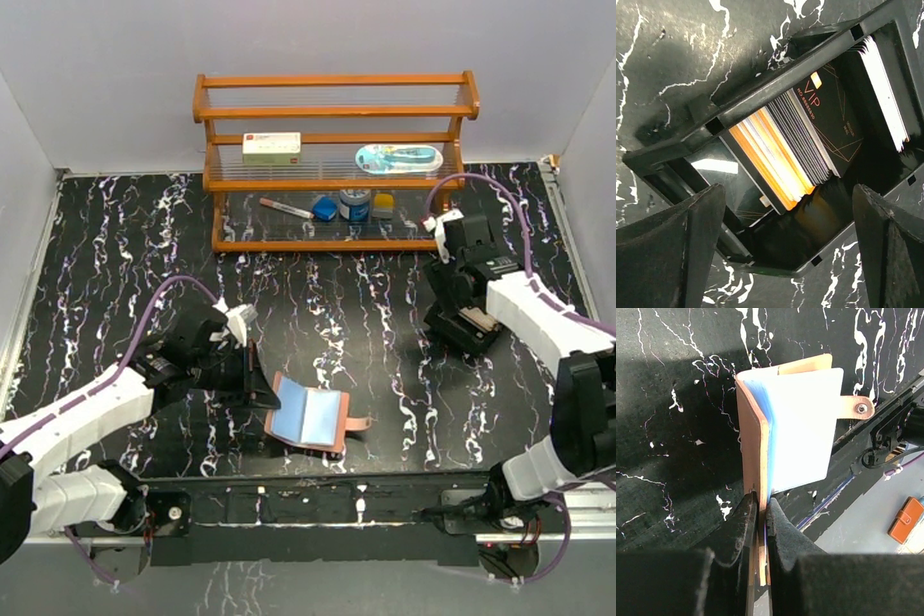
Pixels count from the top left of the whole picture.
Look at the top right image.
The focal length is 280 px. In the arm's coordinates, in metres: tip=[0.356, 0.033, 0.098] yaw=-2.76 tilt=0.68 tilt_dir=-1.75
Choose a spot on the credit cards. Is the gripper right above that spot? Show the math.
Credit cards: pixel (786, 150)
Where the gripper would land: (758, 159)
Error right in the picture: about 0.021 m
Error up in the picture: about 0.004 m
Picture right, in the arm's axes = (cos(yaw), sin(yaw)) = (cos(-2.76), sin(-2.76)) = (-0.928, -0.372)
Picture up, in the arm's axes = (-sin(yaw), cos(yaw)) = (0.372, -0.928)
Move = error right * picture right + error up * picture up = 0.021 * (-0.928, -0.372) + 0.004 * (0.372, -0.928) = (-0.018, -0.012) m
Goal = tip + move = (0.356, 0.033) + (-0.018, -0.012) = (0.338, 0.021) m
Length of the move = sqrt((-0.018)^2 + (-0.012)^2) = 0.022 m
Lined up (within 0.02 m)? 0.022 >= 0.02, so no
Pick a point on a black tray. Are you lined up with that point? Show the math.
Black tray: pixel (914, 122)
Where the gripper would land: (758, 159)
Error right in the picture: about 0.107 m
Error up in the picture: about 0.024 m
Picture right, in the arm's axes = (cos(yaw), sin(yaw)) = (cos(-2.76), sin(-2.76)) = (-0.928, -0.372)
Picture up, in the arm's axes = (-sin(yaw), cos(yaw)) = (0.372, -0.928)
Move = error right * picture right + error up * picture up = 0.107 * (-0.928, -0.372) + 0.024 * (0.372, -0.928) = (-0.090, -0.062) m
Goal = tip + move = (0.356, 0.033) + (-0.090, -0.062) = (0.266, -0.029) m
Length of the move = sqrt((-0.090)^2 + (-0.062)^2) = 0.109 m
Lined up (within 0.02 m)? 0.109 >= 0.02, so no
